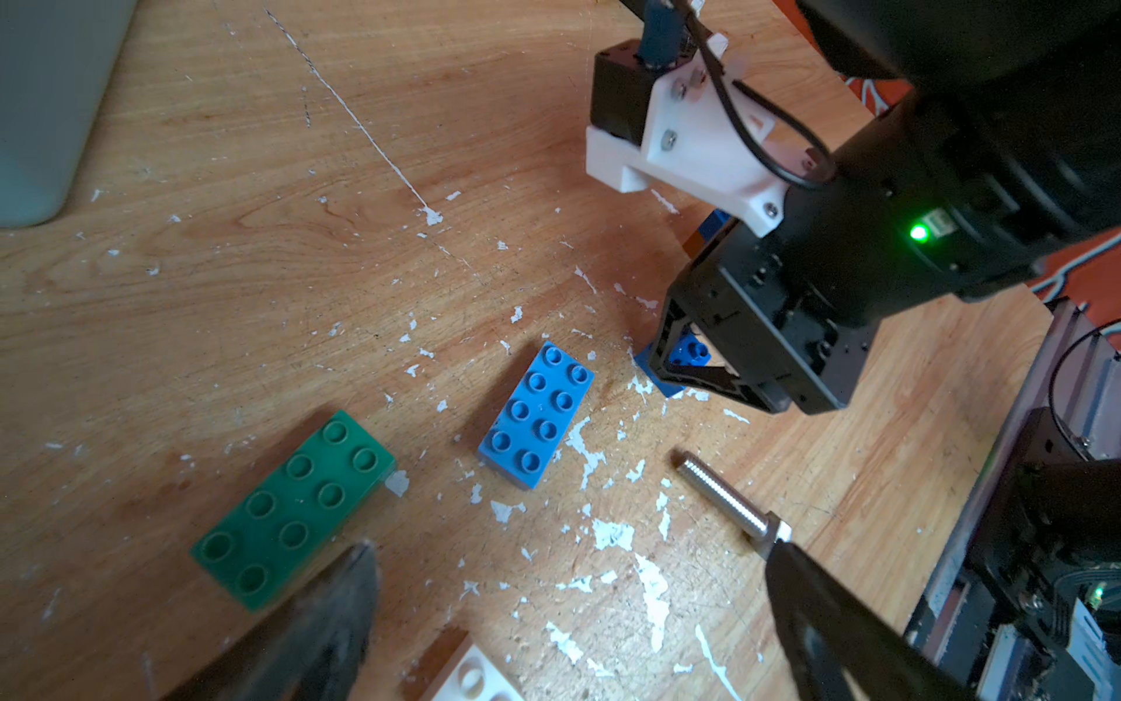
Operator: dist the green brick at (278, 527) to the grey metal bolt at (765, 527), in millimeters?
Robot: ~226 millimeters
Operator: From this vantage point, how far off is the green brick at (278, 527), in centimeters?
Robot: That's 14.7 centimeters.
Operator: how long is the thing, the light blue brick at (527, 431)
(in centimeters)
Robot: About 6.4 centimeters.
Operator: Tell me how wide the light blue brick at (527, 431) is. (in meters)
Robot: Around 0.032 meters, I'd say.
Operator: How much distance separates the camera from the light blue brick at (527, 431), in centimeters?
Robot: I'd say 18.7 centimeters.
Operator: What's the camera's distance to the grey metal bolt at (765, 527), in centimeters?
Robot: 21.0 centimeters from the camera.
